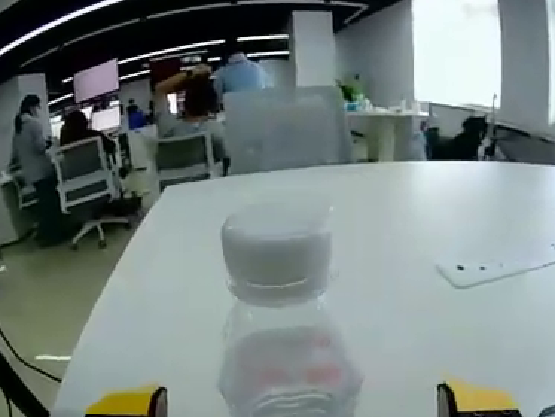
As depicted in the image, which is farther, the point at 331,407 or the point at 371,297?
the point at 371,297

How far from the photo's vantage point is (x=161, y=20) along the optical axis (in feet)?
14.32

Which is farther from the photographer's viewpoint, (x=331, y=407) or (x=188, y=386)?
(x=188, y=386)

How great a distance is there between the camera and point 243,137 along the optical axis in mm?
1082

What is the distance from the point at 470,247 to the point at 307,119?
816mm

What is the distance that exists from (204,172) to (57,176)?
1.32m

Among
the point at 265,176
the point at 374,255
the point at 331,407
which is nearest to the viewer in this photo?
the point at 331,407

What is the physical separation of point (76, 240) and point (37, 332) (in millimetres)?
1181

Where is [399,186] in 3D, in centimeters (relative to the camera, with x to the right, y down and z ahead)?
(27.6, -5.5, 68.0)

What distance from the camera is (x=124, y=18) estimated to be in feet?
12.77

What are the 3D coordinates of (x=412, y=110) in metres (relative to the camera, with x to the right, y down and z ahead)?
(1.440, -1.103, 3.096)

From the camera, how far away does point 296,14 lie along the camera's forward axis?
15.759ft

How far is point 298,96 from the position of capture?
1.10 m

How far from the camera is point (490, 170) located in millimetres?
836

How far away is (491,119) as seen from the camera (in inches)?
100.88

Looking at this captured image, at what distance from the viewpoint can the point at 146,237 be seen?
1.761ft

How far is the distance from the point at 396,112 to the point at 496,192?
2.75 m
